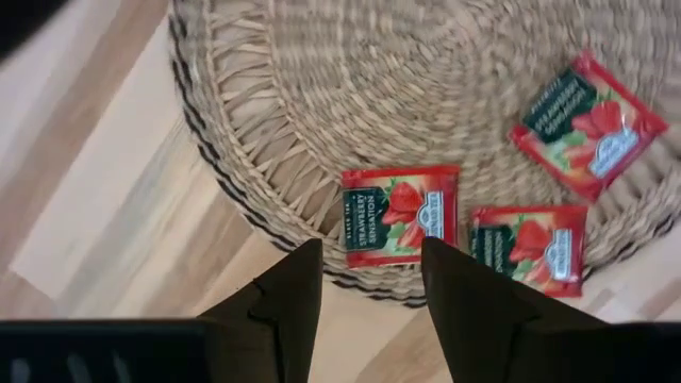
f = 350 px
- Would you say the red sachet at pixel (401,214) is left or right of the gripper?
- Right.
- I need the approach-axis distance from the fingertips to the red sachet at pixel (401,214).
- 4.5 in.
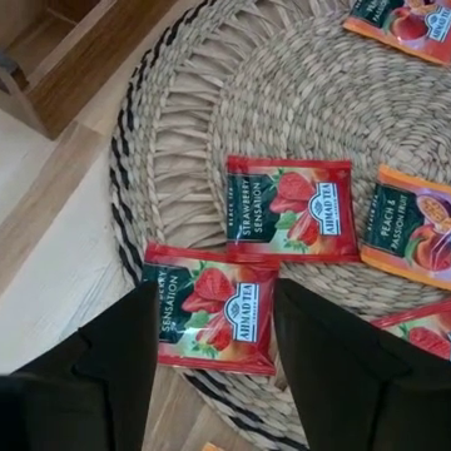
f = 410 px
- I need the approach-axis distance from the fingertips to the red sachet at pixel (211,328).
- 3.4 in.
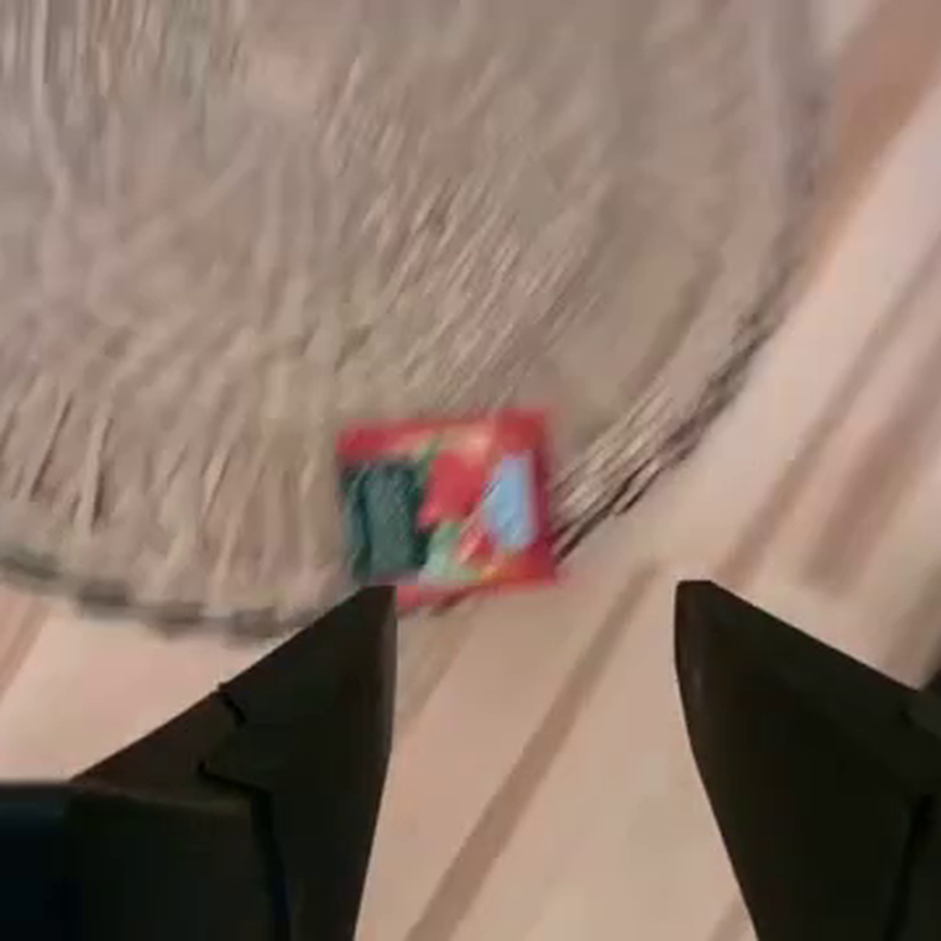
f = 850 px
- I need the approach-axis distance from the fingertips to the sachet.
- 7.4 in.
